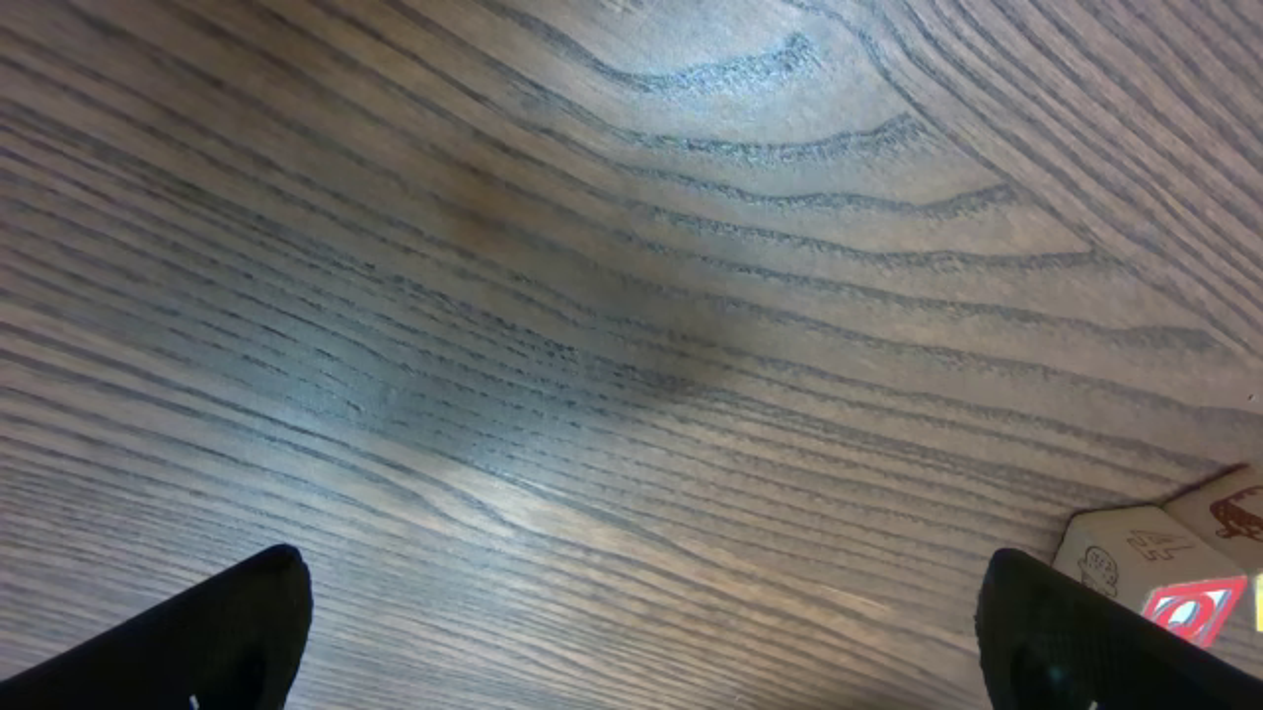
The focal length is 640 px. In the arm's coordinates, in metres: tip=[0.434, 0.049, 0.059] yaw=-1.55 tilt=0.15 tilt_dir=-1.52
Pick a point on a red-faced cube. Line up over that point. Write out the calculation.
Red-faced cube: at (1129, 553)
Spot straight below the gripper: (589, 376)
Offset right in the image: about 0.155 m
Offset up in the image: about -0.060 m
Image right, in the arm's axes = (cos(yaw), sin(yaw)) = (cos(-1.55), sin(-1.55)) = (0.021, -1.000)
Image up, in the arm's axes = (-sin(yaw), cos(yaw)) = (1.000, 0.021)
Move = offset right * image right + offset up * image up = 0.155 * (0.021, -1.000) + (-0.060) * (1.000, 0.021) = (-0.057, -0.156) m
Goal = tip + move = (0.434, 0.049) + (-0.057, -0.156) = (0.377, -0.107) m
Length of the move = sqrt((-0.057)^2 + (-0.156)^2) = 0.166 m
Lined up already (within 0.02 m)? 0.166 >= 0.02, so no
